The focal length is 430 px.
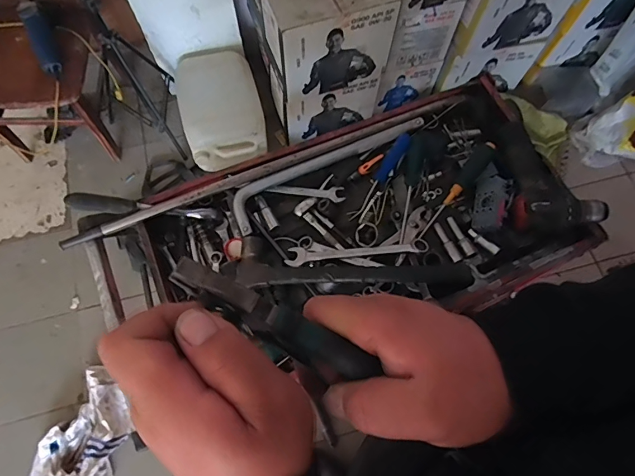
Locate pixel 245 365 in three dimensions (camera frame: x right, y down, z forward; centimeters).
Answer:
(-3.6, 6.3, 21.3)

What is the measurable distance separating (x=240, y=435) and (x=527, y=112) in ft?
6.004

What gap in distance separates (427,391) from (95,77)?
5.751ft

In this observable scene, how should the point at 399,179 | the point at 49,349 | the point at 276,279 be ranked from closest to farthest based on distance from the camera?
the point at 276,279, the point at 399,179, the point at 49,349

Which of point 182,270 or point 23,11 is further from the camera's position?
point 23,11

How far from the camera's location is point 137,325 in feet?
0.683

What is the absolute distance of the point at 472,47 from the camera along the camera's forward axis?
1.472m

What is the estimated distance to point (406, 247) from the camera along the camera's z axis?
704mm

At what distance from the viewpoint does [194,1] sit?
55.31 inches

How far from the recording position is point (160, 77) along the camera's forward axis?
5.478 ft

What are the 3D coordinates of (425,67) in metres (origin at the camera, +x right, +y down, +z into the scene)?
(0.389, -0.616, 1.557)

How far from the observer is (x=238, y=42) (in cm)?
160.6

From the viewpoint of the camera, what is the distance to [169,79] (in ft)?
5.298

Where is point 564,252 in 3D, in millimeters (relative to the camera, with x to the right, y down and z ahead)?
(403, 24, 702)

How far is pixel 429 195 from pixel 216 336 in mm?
620

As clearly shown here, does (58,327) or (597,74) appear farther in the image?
(597,74)

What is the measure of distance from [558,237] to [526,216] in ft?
0.213

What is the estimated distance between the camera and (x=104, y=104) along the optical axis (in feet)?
5.397

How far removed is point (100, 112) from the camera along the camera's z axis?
64.68 inches

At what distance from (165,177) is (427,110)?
1.140 metres

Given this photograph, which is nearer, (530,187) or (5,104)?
(530,187)

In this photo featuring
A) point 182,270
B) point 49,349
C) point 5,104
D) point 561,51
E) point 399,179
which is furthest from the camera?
point 561,51

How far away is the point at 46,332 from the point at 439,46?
1.632m
